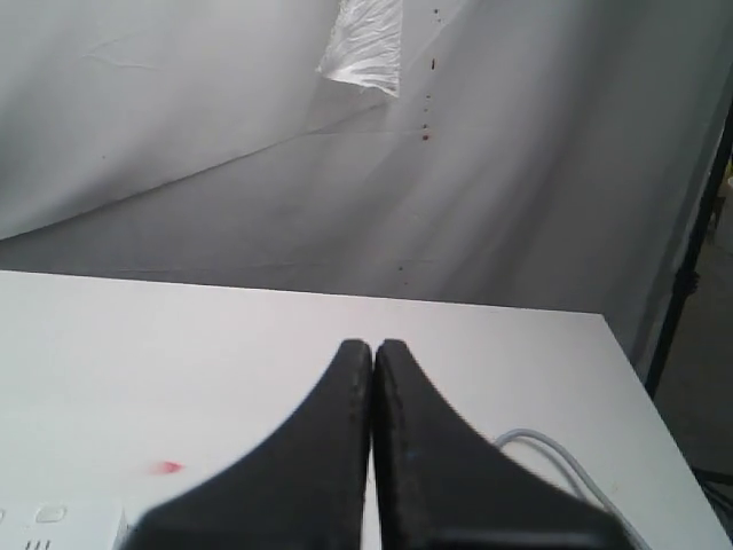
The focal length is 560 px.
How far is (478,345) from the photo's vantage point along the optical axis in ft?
2.226

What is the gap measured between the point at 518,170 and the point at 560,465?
0.563 metres

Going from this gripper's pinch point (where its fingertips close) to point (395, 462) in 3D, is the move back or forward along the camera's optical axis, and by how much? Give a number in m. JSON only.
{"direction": "back", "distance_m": 0.048}

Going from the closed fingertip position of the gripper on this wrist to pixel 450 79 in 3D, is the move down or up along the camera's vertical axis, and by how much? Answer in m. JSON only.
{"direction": "up", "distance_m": 0.308}

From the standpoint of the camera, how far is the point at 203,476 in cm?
48.7

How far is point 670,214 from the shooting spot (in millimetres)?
1000

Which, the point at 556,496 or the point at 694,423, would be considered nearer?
the point at 556,496

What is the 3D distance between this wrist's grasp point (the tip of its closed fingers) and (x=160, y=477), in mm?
433

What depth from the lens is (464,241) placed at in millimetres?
1030

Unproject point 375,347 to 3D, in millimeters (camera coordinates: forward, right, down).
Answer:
(620, 11, 105)

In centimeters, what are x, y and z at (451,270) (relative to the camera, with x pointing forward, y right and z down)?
(105.9, 16.2, 3.6)

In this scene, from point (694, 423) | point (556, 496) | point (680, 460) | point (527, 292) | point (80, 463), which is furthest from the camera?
point (694, 423)

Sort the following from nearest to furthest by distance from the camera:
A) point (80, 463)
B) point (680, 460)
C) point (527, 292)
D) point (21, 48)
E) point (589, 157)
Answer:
point (80, 463)
point (680, 460)
point (21, 48)
point (589, 157)
point (527, 292)

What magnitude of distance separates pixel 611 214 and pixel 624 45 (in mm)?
282

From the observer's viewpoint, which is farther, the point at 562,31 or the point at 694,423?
the point at 694,423

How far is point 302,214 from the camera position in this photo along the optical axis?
1002mm

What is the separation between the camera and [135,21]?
0.833m

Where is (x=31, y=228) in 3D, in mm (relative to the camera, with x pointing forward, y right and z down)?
(987, -578, -40)

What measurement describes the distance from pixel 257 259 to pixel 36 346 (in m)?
0.456

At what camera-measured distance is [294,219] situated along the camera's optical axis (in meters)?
1.005

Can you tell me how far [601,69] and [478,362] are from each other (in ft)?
1.773

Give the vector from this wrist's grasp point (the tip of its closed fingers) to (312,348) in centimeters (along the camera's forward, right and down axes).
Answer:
(52.9, -6.3, 7.8)

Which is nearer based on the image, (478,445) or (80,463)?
(478,445)

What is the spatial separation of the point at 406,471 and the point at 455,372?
58.0cm

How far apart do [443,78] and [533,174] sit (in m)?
0.228

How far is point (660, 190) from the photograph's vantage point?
0.981 meters

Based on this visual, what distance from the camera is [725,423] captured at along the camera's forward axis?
1.592 metres
